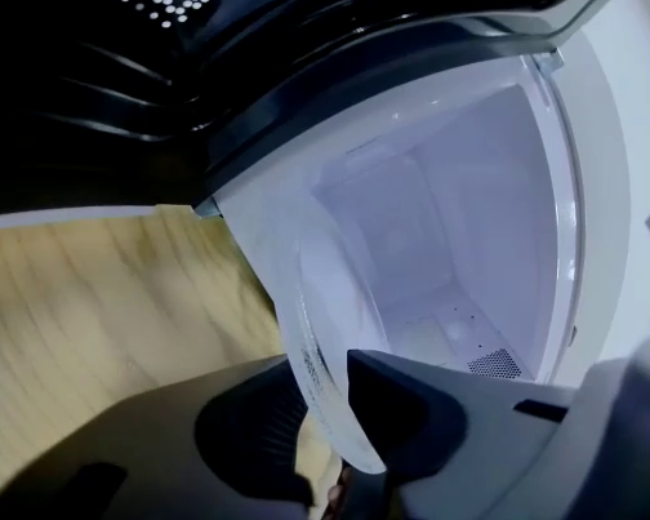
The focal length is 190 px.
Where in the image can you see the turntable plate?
[315,318]

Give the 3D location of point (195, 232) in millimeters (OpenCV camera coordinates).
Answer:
(-82, -17, 109)

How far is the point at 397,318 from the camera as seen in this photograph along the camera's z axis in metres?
0.36

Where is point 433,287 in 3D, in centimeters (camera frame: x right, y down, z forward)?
(22.4, 5.6, 36.9)

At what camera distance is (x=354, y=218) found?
0.36 m

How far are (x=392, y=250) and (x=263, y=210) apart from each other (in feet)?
1.01

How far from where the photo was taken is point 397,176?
1.045 ft

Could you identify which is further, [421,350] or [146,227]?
[421,350]

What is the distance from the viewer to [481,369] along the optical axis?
0.624ft

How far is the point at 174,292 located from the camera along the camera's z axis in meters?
0.09

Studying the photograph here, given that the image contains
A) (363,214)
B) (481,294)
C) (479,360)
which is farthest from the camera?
(363,214)

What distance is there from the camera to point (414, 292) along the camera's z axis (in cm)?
38.3

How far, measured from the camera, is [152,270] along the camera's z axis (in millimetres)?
79

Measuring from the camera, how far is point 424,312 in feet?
1.10

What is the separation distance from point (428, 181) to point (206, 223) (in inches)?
13.32

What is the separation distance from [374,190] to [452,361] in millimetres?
304

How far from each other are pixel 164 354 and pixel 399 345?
327 millimetres

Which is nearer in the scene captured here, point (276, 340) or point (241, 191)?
point (241, 191)
